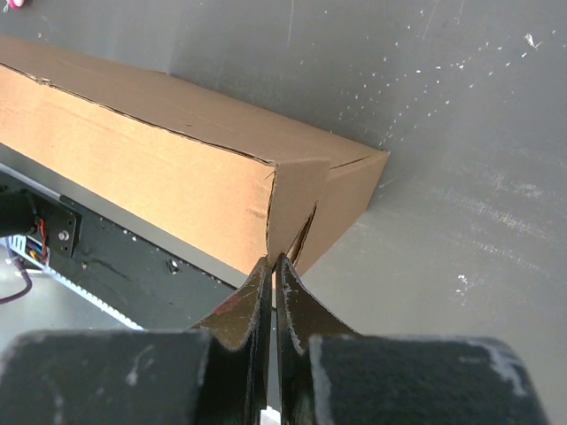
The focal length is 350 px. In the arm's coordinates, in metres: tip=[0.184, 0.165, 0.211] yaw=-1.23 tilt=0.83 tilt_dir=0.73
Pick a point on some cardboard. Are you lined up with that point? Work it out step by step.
Cardboard: at (244, 181)
Where the gripper would land if lowered vertically: (304, 245)
Error right in the image ≈ -0.018 m
Error up in the image ≈ 0.034 m
Image right, in the arm's axes = (cos(yaw), sin(yaw)) = (cos(-1.23), sin(-1.23)) = (0.334, -0.942)
Image up, in the arm's axes = (-sin(yaw), cos(yaw)) = (0.942, 0.334)
Move = error right × image right + error up × image up = -0.018 × (0.334, -0.942) + 0.034 × (0.942, 0.334) = (0.026, 0.028) m
New position = tip + move = (0.184, 0.165) + (0.026, 0.028) = (0.210, 0.193) m
Length of the move = √(0.026² + 0.028²) = 0.038 m
Lined up (within 0.02 m)? 0.038 ≥ 0.02, so no
